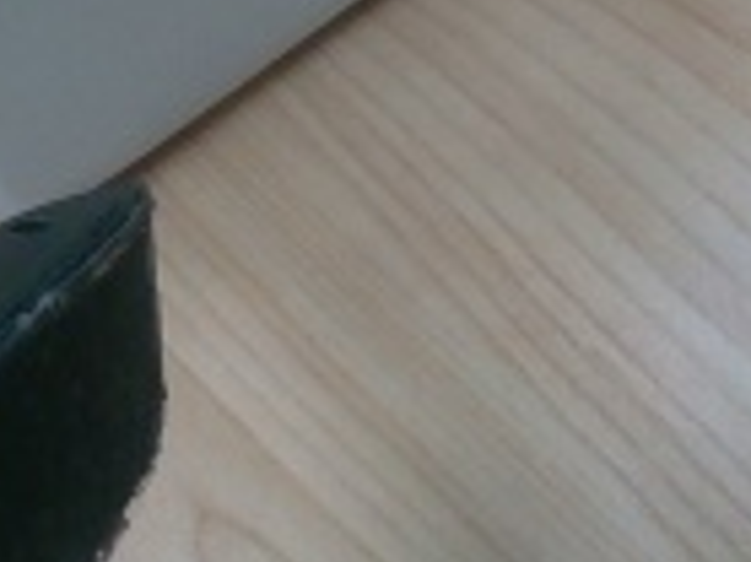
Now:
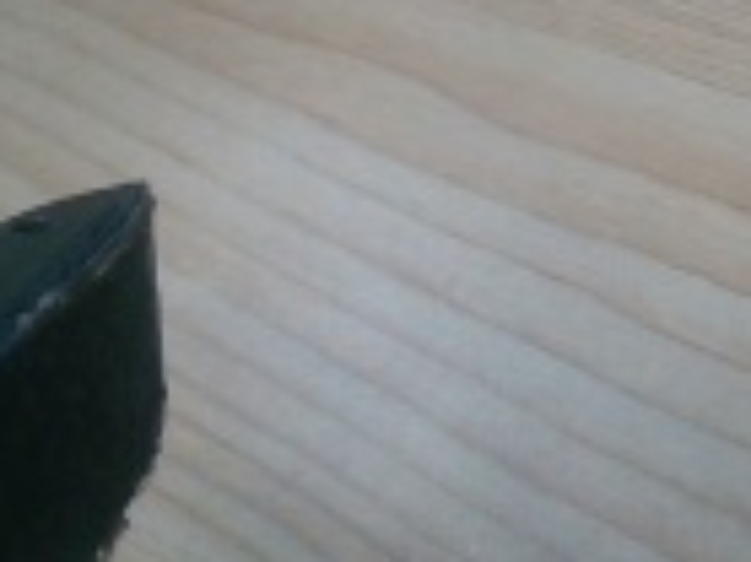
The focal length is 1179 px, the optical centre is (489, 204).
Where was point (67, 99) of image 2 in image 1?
[635, 136]
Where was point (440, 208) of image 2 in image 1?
out of view
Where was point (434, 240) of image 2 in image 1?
out of view
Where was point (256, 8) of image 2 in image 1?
out of view
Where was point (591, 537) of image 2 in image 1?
out of view
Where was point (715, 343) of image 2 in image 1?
out of view
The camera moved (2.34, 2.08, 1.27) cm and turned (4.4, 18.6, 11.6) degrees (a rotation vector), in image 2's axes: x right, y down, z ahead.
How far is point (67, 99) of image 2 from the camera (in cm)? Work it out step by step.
Same point in image 1: (635, 136)
Lens distortion: small
With the camera's turn undone = (635, 136) rotated by (-4.4, -18.6, -11.6) degrees = (243, 237)
Parallax in x = 243 - 67 = 176 px
Pixels from centre = 243 - 489 = -246 px
Depth = (focal length × move right - pixels from centre × move ahead) / parallax = (1179 × 2.34 - (-246) × 1.27) / 176 = (2758.86 - (-312.42)) / 176 = 3071.28 / 176 = 17.5 cm
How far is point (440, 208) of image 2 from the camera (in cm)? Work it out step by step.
Same point in image 1: out of view, so can't triangulate
Depth by eye ≈ 15.4 cm
